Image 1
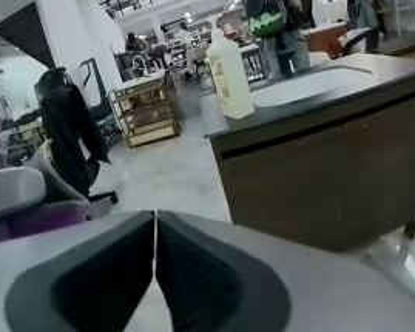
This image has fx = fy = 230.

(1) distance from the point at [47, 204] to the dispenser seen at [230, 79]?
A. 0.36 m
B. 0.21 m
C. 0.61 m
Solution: C. 0.61 m
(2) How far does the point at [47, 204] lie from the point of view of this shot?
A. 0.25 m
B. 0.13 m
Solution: B. 0.13 m
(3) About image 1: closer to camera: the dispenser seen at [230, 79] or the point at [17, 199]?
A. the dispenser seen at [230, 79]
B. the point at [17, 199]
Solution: B. the point at [17, 199]
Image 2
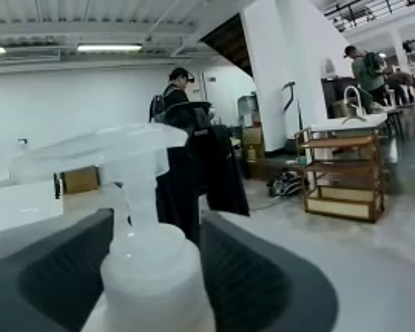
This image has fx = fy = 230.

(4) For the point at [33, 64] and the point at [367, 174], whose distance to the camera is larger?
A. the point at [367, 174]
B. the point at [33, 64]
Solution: B. the point at [33, 64]
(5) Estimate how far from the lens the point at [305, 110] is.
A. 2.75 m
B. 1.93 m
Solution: A. 2.75 m
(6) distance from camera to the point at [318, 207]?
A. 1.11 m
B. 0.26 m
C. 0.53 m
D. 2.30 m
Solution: D. 2.30 m
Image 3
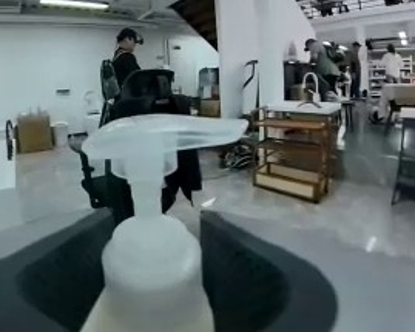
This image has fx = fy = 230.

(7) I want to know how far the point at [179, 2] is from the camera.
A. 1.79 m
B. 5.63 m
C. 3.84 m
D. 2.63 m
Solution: C. 3.84 m
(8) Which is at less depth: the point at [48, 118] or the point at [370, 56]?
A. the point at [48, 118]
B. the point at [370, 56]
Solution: A. the point at [48, 118]
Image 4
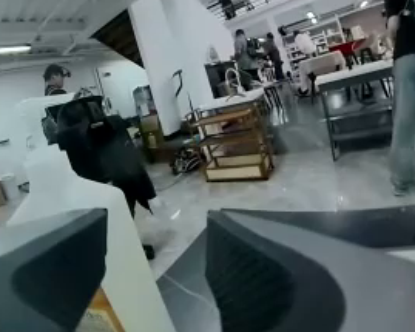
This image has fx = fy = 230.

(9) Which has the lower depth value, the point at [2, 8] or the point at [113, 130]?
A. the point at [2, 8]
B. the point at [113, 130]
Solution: B. the point at [113, 130]
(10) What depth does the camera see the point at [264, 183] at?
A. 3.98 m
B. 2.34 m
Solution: B. 2.34 m
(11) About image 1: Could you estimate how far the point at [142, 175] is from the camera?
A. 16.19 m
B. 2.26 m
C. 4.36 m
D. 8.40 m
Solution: B. 2.26 m
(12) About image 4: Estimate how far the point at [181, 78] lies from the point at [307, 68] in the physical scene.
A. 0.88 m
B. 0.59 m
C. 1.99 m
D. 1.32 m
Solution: C. 1.99 m
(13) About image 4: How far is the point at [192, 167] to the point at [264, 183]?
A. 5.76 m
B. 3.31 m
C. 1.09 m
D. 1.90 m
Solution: C. 1.09 m
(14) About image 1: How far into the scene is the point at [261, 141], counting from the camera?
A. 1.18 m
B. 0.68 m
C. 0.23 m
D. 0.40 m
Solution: B. 0.68 m
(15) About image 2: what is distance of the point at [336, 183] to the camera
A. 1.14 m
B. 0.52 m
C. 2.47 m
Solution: C. 2.47 m
